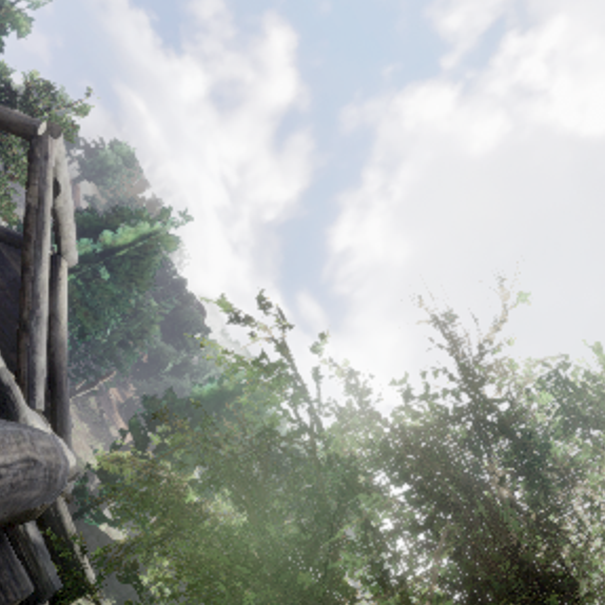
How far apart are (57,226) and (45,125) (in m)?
3.25

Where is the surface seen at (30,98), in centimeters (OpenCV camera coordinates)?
(-864, -678, 2398)

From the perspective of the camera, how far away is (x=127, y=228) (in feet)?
105

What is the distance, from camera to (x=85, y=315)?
107 feet

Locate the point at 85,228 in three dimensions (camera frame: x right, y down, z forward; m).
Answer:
(-9.86, -3.55, 34.20)

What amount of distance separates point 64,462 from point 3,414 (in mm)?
4490

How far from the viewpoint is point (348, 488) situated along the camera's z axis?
3163mm

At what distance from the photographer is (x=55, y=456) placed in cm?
312

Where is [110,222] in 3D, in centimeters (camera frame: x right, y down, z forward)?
(-882, -391, 3451)

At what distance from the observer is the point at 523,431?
3314 mm

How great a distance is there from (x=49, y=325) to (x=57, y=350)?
2.24ft

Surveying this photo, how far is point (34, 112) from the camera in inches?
939

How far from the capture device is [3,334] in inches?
663

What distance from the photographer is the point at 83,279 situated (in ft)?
109

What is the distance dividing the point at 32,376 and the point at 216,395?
16948 mm

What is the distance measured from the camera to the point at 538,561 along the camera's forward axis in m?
3.20
